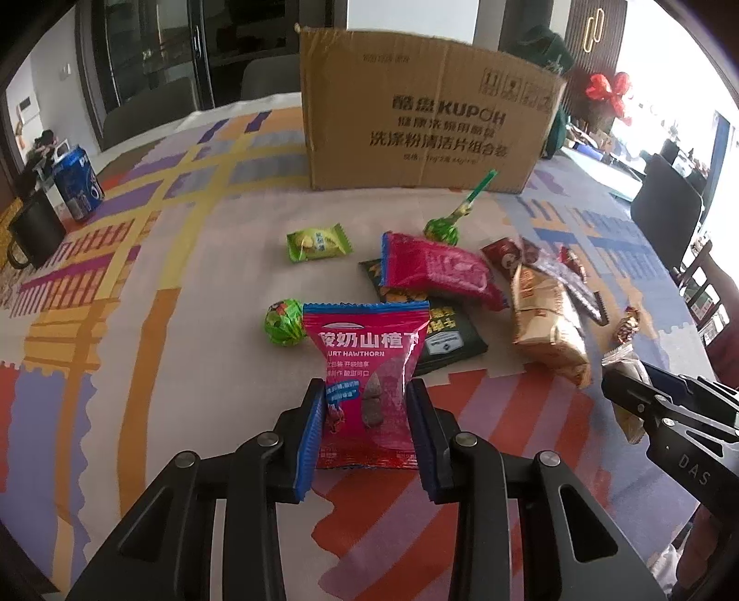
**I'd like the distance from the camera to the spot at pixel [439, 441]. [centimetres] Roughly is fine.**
8 cm

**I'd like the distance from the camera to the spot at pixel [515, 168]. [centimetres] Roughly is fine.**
23 cm

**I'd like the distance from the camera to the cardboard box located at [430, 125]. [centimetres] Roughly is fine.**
19 cm

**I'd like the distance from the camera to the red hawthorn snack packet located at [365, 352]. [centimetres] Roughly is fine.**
11 cm

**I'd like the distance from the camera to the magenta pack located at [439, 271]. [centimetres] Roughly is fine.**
16 cm

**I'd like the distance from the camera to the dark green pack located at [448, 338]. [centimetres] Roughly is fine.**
15 cm

